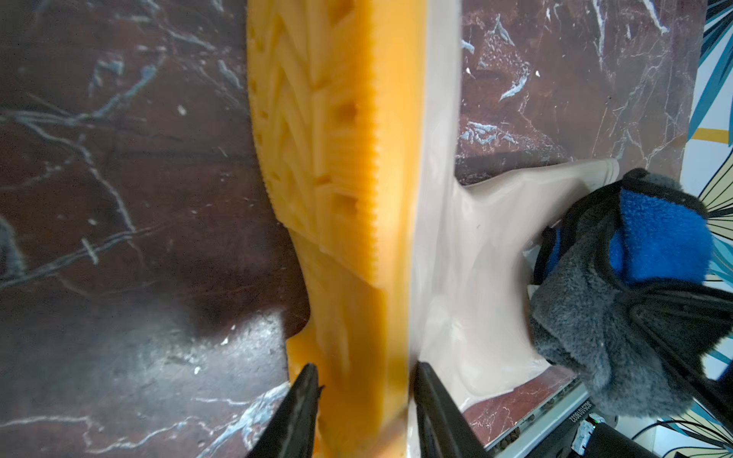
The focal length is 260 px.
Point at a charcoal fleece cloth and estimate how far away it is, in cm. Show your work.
Position in the image: (637, 233)
Edge pixels: (603, 410), (635, 170)
Size in the image = √((635 − 603)² + (410 − 170)²) = 242 px
True size ≈ 14.1 cm
Distance = focal length × true size / size in the image = 260 × 14.1 / 242 = 15.1 cm
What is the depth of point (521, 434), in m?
0.279
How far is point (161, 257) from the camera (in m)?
0.103
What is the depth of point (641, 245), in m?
0.150
